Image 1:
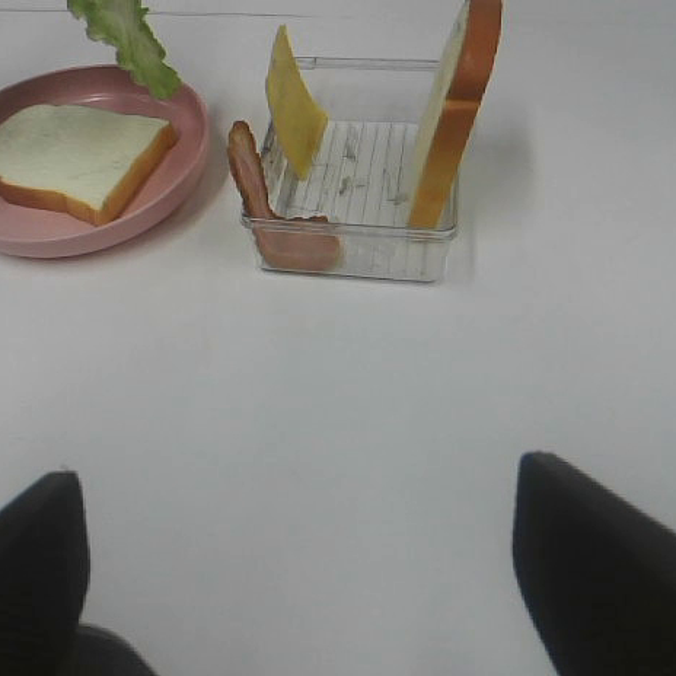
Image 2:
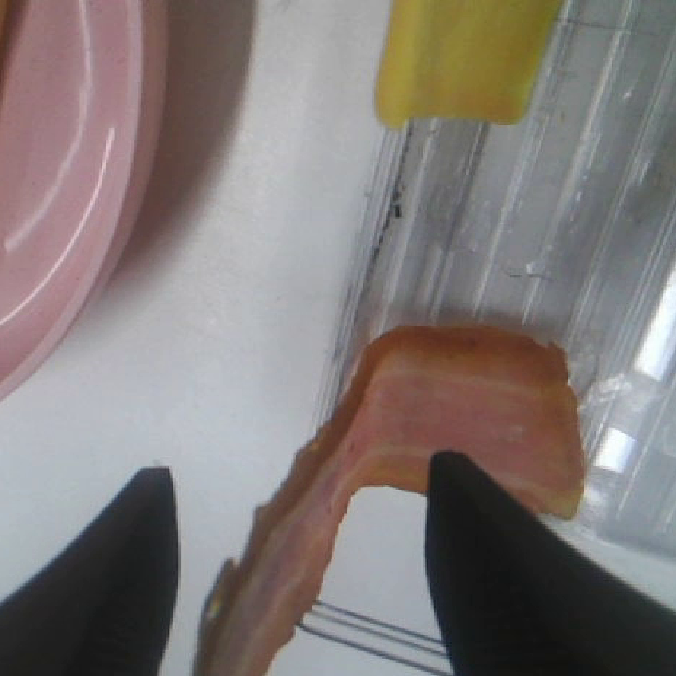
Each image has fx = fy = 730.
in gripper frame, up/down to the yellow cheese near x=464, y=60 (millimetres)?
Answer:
Up: 70 millimeters
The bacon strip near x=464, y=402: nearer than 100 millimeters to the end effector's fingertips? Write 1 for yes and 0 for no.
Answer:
1
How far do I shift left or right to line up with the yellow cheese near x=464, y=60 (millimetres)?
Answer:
Right: 29 millimeters
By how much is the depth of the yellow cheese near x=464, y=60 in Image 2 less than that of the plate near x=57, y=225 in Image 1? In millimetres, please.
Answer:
397 millimeters
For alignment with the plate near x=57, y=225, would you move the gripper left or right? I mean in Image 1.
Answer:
Left
